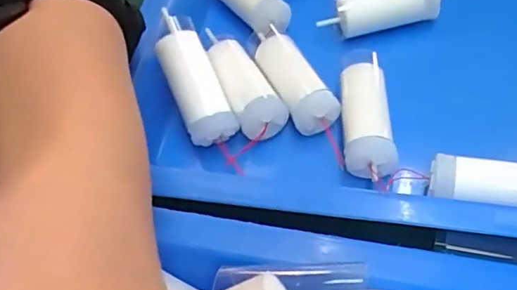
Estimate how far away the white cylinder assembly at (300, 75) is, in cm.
24.1
